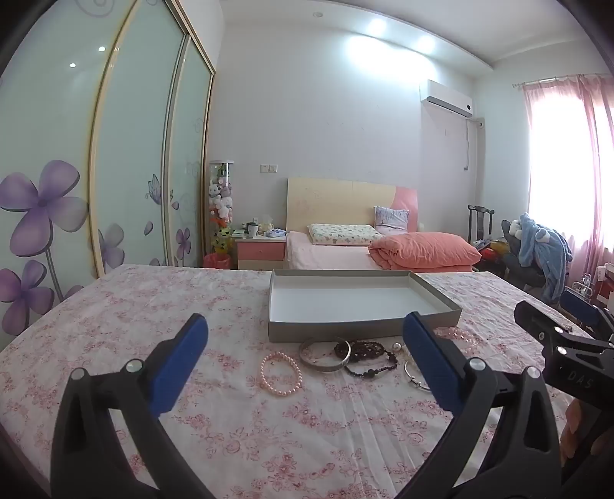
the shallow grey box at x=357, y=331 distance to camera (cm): 31
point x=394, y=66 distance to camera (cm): 207
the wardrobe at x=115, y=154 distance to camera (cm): 79
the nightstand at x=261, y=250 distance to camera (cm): 210
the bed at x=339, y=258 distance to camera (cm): 169
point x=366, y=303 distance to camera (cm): 43
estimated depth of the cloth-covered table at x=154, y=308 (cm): 35
